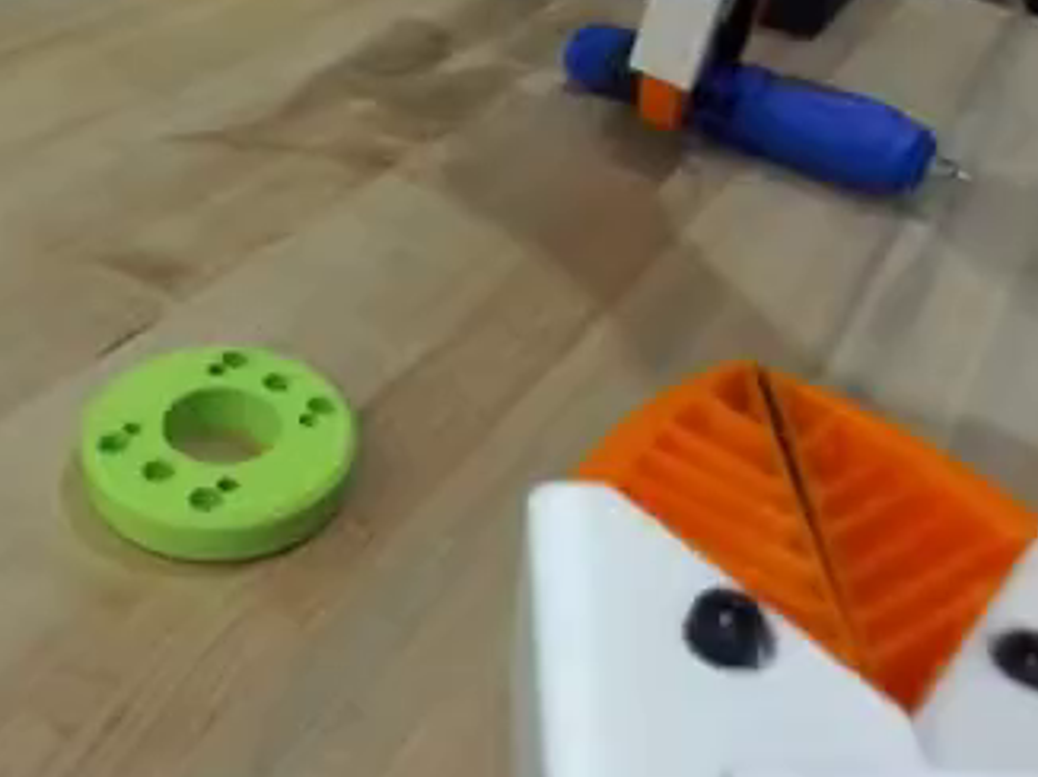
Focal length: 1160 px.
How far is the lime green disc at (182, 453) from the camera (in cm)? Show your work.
True size ≈ 8.6 cm
Endpoints: (81, 453), (355, 453)
Apparent size = 355 − 81 = 274 px
Depth = focal length × true size / apparent size = 1160 × 8.6 / 274 = 36.4 cm
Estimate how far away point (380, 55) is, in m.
0.68
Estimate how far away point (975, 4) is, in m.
0.90
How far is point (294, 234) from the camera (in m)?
0.51
